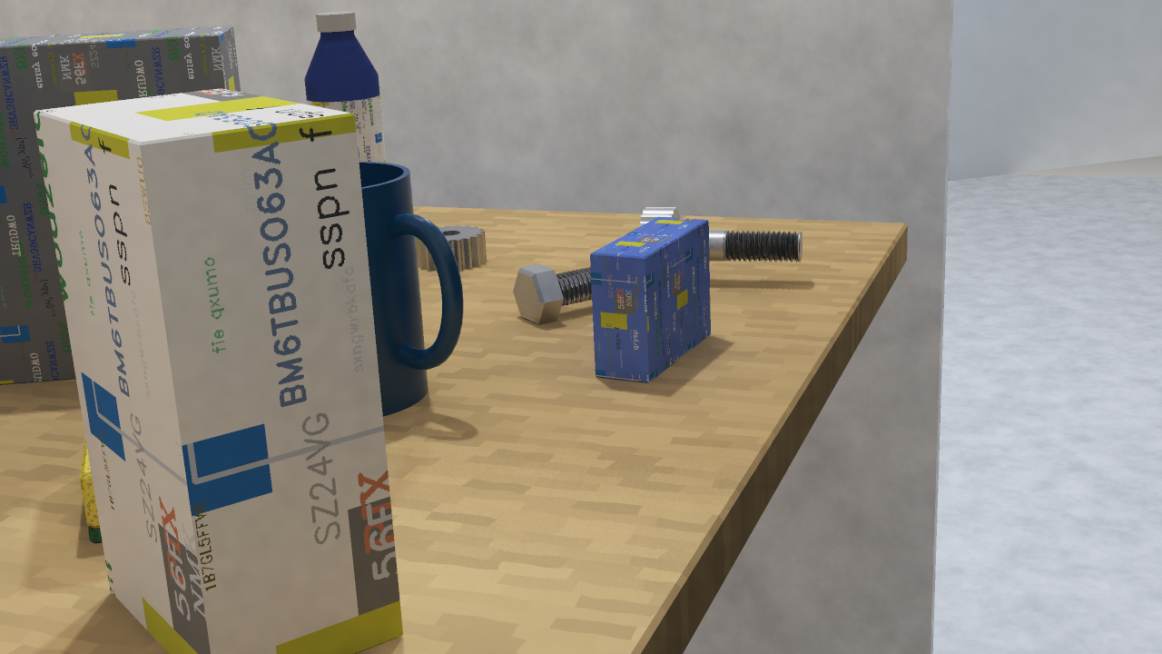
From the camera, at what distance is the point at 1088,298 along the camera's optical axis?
11.387ft

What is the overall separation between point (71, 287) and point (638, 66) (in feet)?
2.615

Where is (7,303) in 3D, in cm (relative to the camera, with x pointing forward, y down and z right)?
(73.3, -1.2, -30.3)

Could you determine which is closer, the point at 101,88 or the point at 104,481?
the point at 104,481

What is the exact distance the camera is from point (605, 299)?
27.45 inches

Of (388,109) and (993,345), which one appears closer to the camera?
(388,109)

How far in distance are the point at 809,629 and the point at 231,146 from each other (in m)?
1.016

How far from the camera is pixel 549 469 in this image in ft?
1.970

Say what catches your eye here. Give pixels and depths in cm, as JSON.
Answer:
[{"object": "box", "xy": [650, 298], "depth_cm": 69.1}]

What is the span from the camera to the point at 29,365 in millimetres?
744

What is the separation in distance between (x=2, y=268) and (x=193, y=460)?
1.241 ft

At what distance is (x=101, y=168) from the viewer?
41.1 cm

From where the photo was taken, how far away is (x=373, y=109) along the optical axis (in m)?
1.085

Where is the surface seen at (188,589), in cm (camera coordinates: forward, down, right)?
(42.9, 8.1, -12.2)

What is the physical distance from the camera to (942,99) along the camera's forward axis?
1119 mm

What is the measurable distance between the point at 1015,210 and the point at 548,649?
167.31 inches

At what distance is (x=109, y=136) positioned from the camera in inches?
15.70

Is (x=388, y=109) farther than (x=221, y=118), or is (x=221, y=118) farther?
(x=388, y=109)
